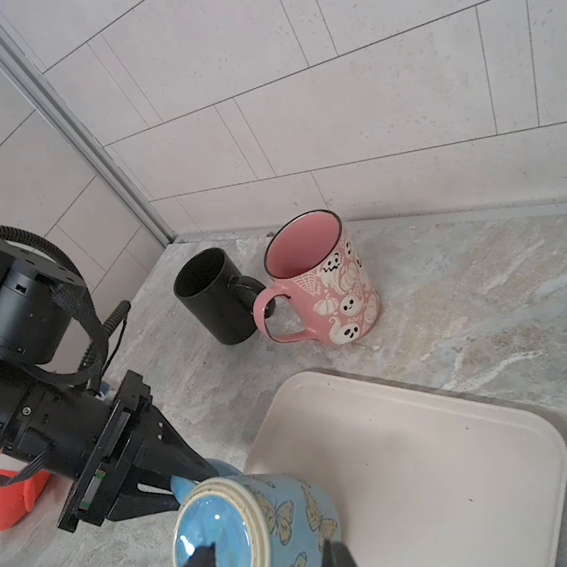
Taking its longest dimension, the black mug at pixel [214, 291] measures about 12.3cm.
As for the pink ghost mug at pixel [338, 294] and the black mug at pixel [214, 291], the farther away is the black mug.
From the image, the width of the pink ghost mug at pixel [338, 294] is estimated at 11.9cm.
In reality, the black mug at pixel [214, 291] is 8.2cm wide.
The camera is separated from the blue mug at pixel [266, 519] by 27.0cm.
